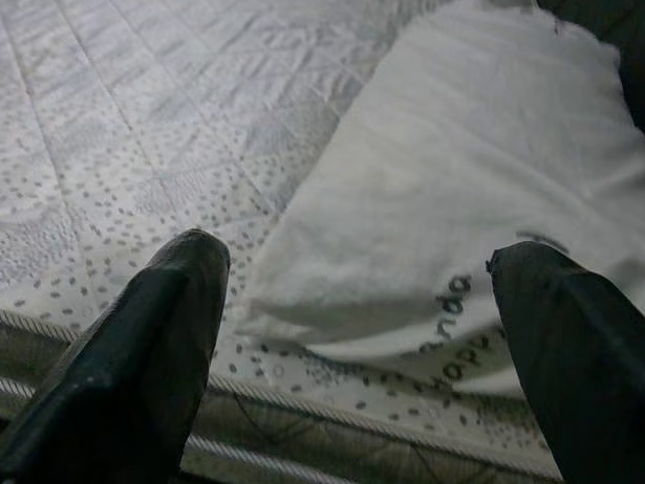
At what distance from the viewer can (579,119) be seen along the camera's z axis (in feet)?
1.27

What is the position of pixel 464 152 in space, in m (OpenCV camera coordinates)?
(0.115, -0.073, 0.345)

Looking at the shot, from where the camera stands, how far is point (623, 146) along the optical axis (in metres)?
0.38

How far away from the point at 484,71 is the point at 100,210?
438mm

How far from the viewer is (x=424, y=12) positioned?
3.374ft

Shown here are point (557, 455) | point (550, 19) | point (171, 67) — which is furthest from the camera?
point (171, 67)

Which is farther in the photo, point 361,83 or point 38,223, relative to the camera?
point 361,83

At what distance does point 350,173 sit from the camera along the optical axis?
1.205 ft

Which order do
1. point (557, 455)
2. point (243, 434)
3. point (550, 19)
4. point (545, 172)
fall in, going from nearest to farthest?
point (557, 455)
point (545, 172)
point (243, 434)
point (550, 19)

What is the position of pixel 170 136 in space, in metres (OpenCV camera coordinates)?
(-0.207, -0.144, 0.582)

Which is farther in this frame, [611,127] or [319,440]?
[611,127]

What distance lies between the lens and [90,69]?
68.6 cm

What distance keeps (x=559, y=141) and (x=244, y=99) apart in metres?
0.47

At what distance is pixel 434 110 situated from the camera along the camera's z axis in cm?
39.0

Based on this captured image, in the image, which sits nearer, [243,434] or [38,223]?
[243,434]

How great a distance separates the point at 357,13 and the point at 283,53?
302mm

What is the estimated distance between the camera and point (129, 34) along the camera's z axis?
786 mm

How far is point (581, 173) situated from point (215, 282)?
338 millimetres

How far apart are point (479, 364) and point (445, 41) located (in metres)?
0.38

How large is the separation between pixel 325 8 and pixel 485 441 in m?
0.96

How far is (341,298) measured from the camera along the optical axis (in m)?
0.34

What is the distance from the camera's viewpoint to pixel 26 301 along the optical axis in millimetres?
392

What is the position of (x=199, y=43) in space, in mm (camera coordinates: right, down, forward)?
(-228, -369, 790)
